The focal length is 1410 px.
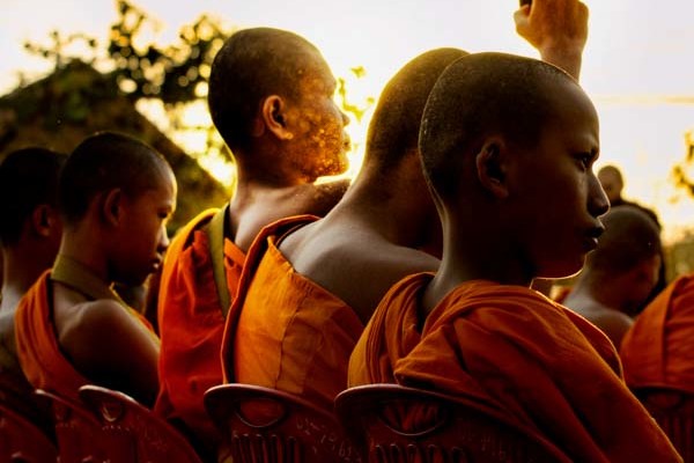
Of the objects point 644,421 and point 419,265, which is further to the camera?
point 419,265

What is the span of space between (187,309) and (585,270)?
245 cm

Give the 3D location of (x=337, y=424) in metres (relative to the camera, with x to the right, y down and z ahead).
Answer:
(-0.02, 0.36, 2.62)

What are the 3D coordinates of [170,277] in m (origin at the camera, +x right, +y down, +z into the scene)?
(-0.49, 0.13, 3.96)

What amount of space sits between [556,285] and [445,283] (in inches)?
321

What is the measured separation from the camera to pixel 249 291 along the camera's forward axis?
3.20m

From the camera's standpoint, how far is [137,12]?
960 cm

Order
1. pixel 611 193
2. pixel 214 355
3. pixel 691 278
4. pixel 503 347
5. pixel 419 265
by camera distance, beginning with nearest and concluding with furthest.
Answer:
pixel 503 347, pixel 419 265, pixel 214 355, pixel 691 278, pixel 611 193

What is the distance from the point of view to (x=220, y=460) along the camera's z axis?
11.6 feet

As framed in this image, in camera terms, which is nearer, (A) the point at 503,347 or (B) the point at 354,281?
(A) the point at 503,347

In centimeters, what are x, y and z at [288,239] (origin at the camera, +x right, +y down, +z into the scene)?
(-13, 2, 320)

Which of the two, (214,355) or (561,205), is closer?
(561,205)

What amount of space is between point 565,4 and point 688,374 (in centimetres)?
211

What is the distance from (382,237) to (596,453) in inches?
37.8

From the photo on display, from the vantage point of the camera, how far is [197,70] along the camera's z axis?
1003cm

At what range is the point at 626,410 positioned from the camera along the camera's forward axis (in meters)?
2.13

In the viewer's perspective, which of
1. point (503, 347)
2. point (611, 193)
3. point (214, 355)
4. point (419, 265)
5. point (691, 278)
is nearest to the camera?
point (503, 347)

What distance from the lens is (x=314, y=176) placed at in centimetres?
398

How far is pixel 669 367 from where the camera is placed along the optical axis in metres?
4.93

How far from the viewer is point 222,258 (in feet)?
12.6

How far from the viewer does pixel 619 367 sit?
92.2 inches

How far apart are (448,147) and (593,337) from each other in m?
0.41

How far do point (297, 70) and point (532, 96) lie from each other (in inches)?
66.7
